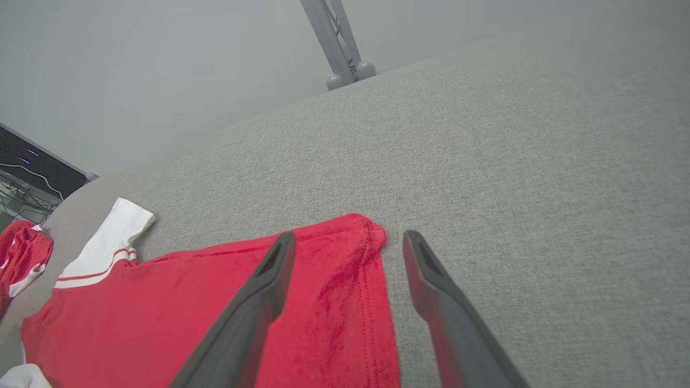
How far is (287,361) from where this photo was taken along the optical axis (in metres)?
0.164

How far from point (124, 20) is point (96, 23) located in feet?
0.215

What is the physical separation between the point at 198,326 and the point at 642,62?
40.9 centimetres

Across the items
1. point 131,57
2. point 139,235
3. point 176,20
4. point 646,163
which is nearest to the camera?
point 646,163

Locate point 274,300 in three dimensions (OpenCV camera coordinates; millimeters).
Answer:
(-21, 32, 80)

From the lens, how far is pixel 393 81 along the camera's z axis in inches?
12.19

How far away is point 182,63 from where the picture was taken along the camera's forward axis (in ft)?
1.978

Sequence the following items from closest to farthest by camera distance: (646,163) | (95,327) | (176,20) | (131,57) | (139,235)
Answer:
(646,163) → (95,327) → (139,235) → (176,20) → (131,57)

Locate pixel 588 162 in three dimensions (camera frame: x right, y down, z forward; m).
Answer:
(0.158, -0.020, 0.170)

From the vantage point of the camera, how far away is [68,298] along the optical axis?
0.292 m

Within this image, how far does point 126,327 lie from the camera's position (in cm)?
23.2

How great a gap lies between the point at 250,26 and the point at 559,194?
1.960 ft

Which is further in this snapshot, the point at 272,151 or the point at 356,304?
the point at 272,151

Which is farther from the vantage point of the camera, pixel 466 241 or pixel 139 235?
pixel 139 235

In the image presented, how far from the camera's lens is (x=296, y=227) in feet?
0.729

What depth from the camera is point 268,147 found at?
31.4cm

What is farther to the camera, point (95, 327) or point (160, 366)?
point (95, 327)

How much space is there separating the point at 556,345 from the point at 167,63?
31.12 inches

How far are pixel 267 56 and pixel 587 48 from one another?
0.553m

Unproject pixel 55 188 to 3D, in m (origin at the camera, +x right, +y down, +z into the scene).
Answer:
(-1.316, -0.019, 1.157)

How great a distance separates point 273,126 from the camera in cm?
34.7

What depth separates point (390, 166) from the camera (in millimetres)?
226

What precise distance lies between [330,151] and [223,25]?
0.462 m
